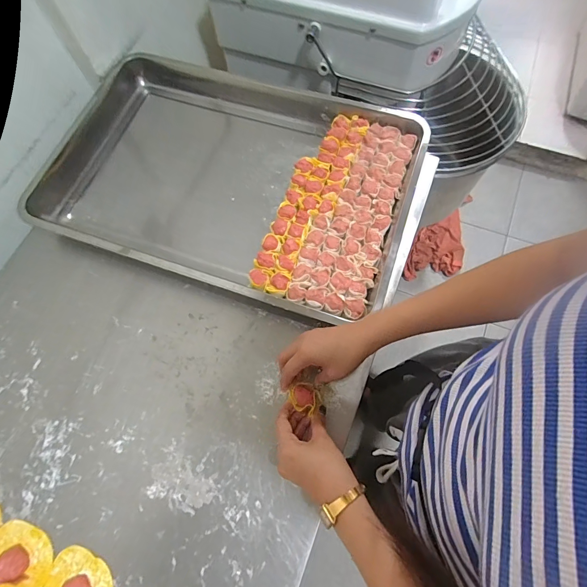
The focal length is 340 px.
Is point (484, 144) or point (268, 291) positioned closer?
point (268, 291)

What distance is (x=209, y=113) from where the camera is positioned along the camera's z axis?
2.160 ft

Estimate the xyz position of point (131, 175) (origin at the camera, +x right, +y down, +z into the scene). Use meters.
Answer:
(-0.300, -0.218, 0.628)

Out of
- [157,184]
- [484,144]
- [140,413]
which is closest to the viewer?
[140,413]

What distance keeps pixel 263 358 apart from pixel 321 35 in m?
0.640

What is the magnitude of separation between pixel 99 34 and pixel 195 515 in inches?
31.14

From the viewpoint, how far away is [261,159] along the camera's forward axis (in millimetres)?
617

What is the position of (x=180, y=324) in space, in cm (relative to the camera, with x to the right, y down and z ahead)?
(-17.1, 4.6, 51.4)

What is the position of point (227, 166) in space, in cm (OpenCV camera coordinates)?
(-11.9, -23.0, 61.5)

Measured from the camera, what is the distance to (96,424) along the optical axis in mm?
468

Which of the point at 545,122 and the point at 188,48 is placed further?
the point at 545,122

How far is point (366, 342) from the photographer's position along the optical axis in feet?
1.280

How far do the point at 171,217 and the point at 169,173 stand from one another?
0.332 feet

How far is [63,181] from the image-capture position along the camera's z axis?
0.603m

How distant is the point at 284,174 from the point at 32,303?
463mm

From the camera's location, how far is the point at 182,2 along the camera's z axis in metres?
0.735

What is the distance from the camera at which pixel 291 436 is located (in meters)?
0.398

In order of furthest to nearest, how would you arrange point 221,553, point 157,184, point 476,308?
point 157,184 → point 221,553 → point 476,308

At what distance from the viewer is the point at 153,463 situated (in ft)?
1.470

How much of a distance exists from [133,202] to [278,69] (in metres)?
0.484

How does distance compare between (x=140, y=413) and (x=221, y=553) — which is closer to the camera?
(x=221, y=553)

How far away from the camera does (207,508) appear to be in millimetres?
428

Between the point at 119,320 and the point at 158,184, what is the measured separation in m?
0.255
